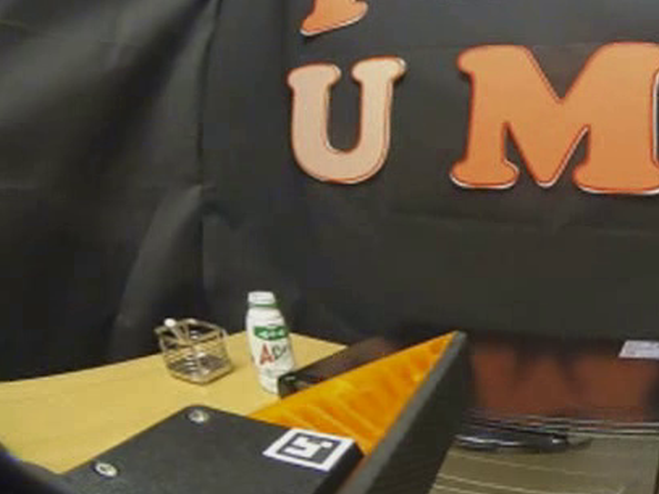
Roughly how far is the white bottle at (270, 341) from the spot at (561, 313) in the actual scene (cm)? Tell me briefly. About 50.9 centimetres, straight-line.
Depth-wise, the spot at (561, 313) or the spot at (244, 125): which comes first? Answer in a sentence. The spot at (561, 313) is nearer.
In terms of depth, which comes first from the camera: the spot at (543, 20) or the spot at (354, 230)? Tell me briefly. The spot at (543, 20), it seems.
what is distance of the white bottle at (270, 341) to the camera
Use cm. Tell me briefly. Depth: 80.1 centimetres.
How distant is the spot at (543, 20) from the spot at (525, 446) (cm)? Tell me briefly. Around 81.5 centimetres, point to point.
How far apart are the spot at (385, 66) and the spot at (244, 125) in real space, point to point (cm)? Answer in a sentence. I'd say 47.2 centimetres.
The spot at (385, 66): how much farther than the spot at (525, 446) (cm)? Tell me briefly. 67.3 centimetres farther.
